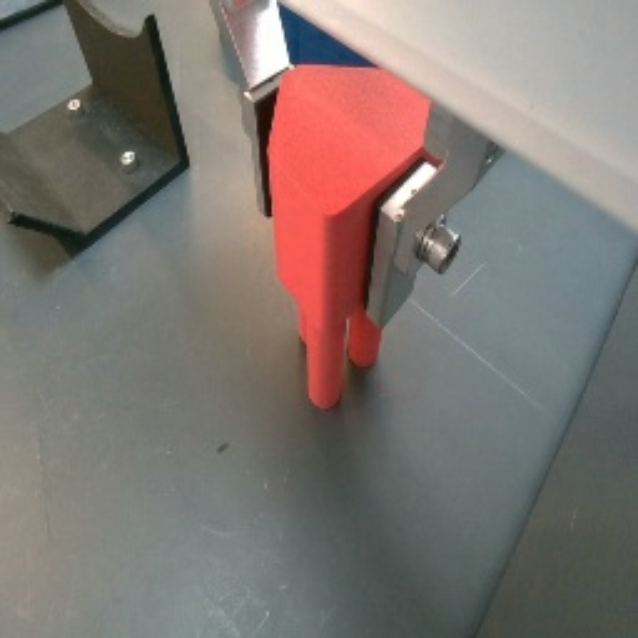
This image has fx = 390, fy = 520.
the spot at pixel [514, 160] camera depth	10.4 in
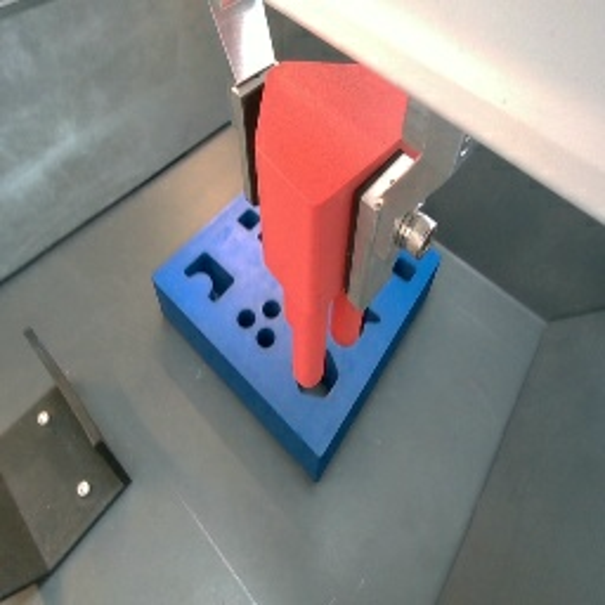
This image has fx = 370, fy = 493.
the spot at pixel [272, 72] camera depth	5.0 in
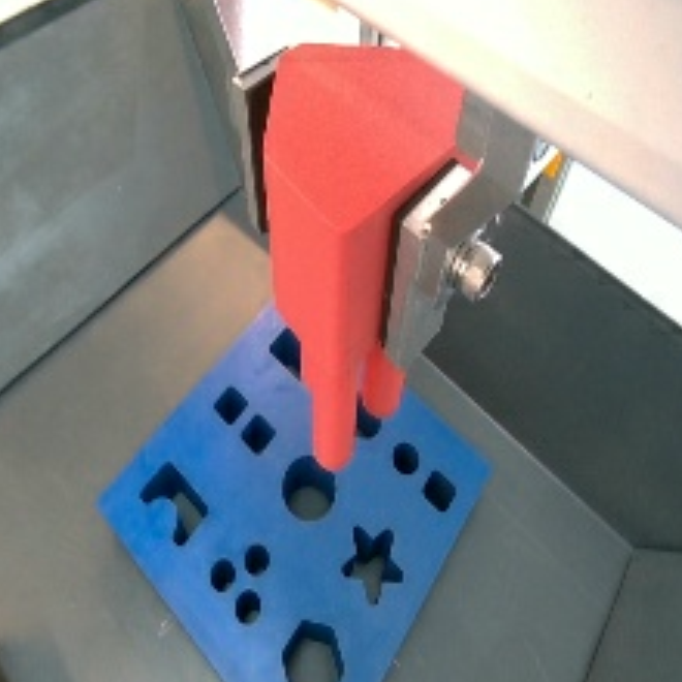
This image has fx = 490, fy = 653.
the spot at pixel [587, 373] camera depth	16.1 in
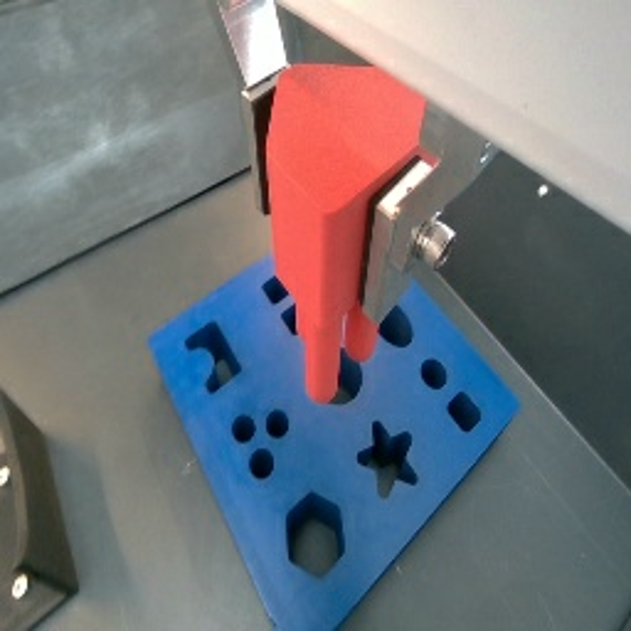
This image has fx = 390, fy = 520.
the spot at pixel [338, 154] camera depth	4.6 in
